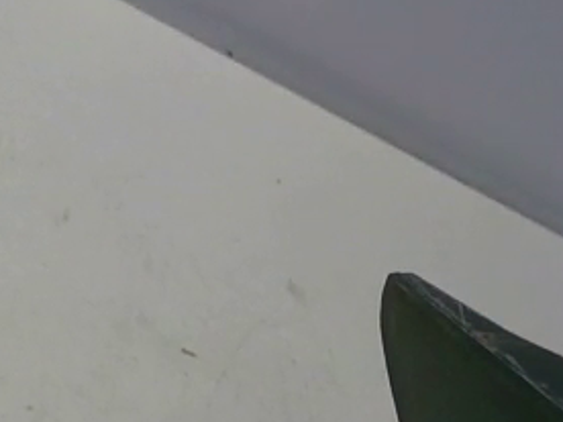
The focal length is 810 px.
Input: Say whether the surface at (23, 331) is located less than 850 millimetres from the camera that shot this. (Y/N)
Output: Y
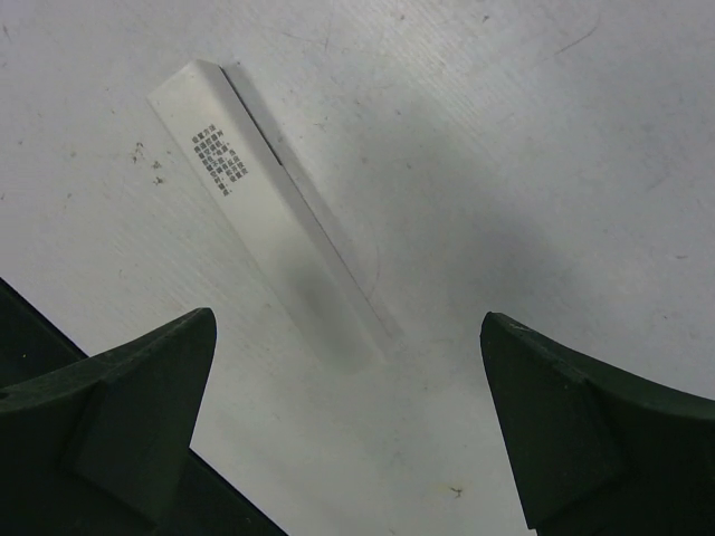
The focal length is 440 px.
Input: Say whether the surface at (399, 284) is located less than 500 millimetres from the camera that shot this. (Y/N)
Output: Y
